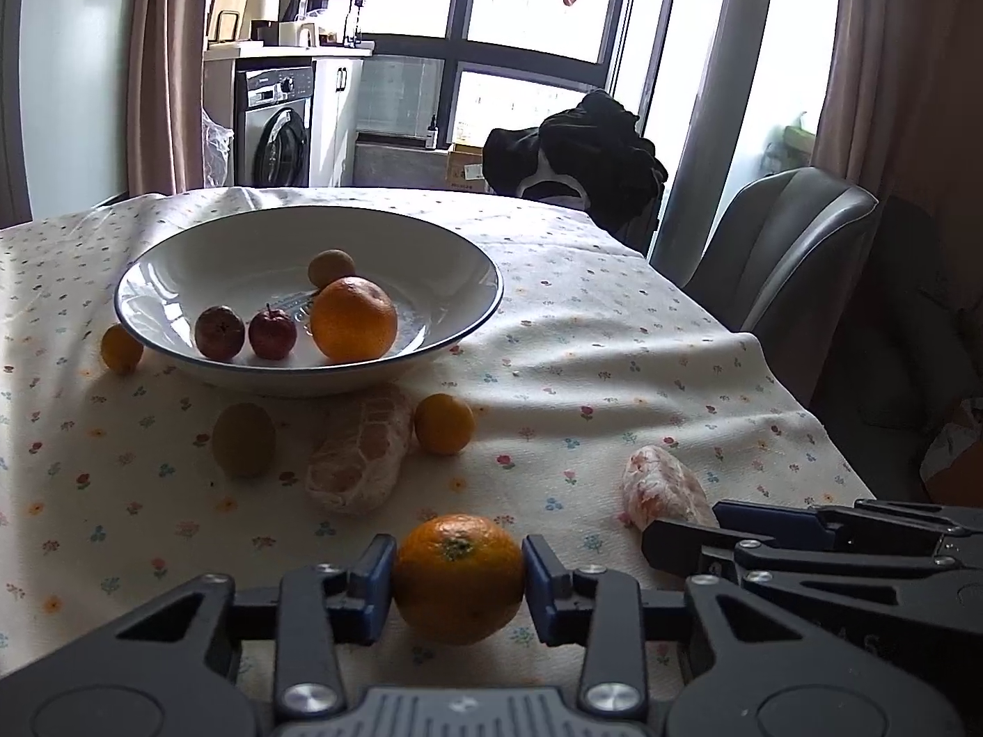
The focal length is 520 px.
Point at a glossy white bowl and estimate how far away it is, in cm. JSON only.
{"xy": [468, 265], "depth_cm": 29.7}
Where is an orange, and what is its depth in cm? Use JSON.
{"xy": [459, 574], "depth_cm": 12.4}
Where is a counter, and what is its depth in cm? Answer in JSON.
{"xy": [606, 349], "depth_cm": 29.9}
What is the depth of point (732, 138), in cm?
100.8
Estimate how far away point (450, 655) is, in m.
0.149
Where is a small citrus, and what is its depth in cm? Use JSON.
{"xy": [444, 424], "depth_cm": 20.9}
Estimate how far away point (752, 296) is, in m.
1.017
